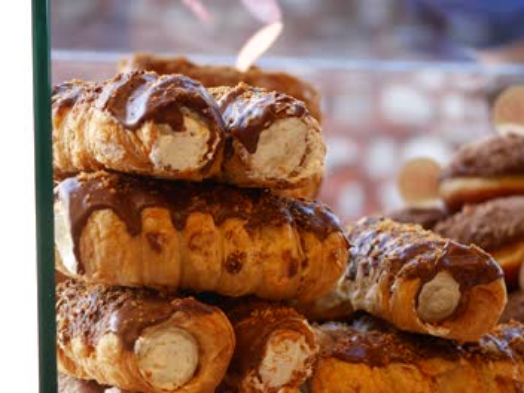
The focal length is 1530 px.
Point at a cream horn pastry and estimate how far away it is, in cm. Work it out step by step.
Pixel: (197, 238)
Edges: (57, 221), (346, 253)
Size in pixels = √((346 - 57)² + (253 - 221)²) = 291 px
Real size ≈ 11.0 cm
Distance = focal length · real size / size in pixels = 1530 · 11.0 / 291 = 57.8 cm
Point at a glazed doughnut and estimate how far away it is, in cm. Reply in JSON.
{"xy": [520, 171], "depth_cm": 100.2}
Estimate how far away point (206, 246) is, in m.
0.580
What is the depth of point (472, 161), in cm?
101.8
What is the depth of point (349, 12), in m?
1.234
